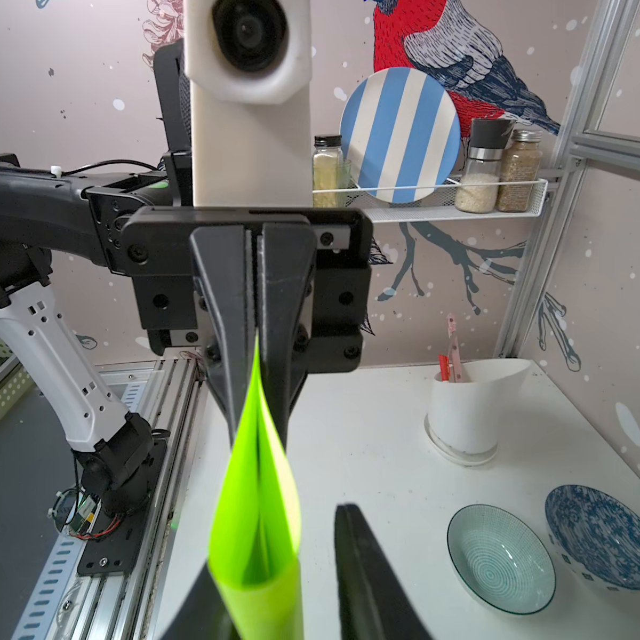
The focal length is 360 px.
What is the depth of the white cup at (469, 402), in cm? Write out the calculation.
Real size ≈ 16.1 cm
Edge pixels: (448, 457), (486, 360)
Size in pixels = sqrt((486 - 448)^2 + (457 - 360)^2) = 104 px
Distance = focal length * real size / size in pixels = 360 * 16.1 / 104 = 55.7 cm
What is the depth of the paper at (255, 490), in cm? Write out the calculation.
Real size ≈ 1.4 cm
Edge pixels: (221, 491), (296, 490)
Size in pixels = sqrt((296 - 221)^2 + (491 - 490)^2) = 75 px
Distance = focal length * real size / size in pixels = 360 * 1.4 / 75 = 6.7 cm
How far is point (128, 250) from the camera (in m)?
0.141
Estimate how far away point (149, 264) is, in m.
0.141
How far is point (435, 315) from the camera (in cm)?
80.7
